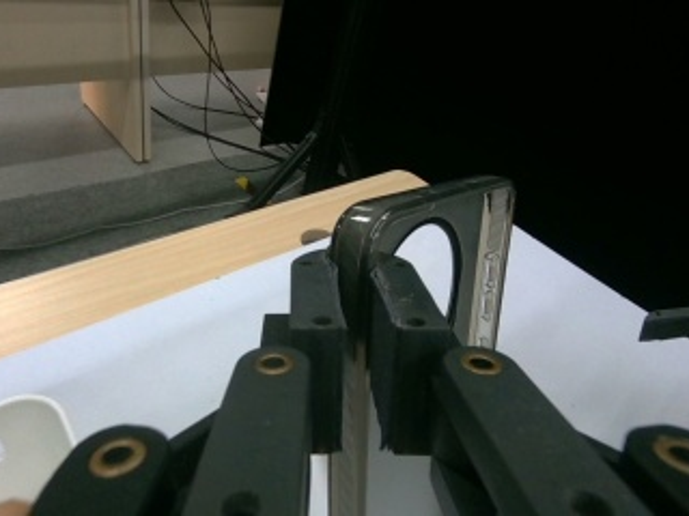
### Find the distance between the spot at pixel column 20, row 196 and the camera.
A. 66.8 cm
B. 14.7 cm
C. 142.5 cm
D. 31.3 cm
C

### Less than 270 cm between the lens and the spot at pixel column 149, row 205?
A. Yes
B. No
A

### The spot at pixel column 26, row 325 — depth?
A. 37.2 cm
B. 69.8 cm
A

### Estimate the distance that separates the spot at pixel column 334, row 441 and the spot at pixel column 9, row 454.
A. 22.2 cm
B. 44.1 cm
A

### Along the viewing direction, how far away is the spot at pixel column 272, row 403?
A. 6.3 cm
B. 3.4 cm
A

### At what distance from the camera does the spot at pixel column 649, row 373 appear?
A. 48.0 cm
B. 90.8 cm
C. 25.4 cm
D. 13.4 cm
A

